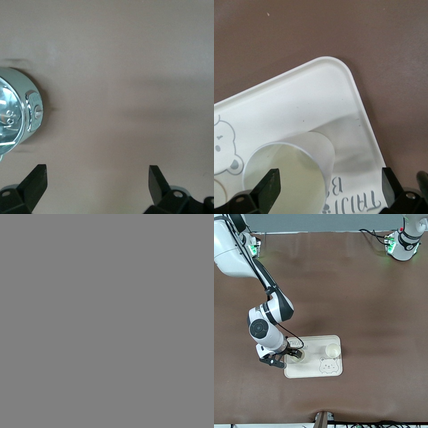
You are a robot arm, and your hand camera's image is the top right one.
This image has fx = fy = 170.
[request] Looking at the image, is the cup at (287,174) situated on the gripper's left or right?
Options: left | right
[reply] left
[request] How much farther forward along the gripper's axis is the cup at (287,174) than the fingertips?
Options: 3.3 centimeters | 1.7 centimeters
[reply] 3.3 centimeters
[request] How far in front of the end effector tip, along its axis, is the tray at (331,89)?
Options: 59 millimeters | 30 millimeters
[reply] 59 millimeters
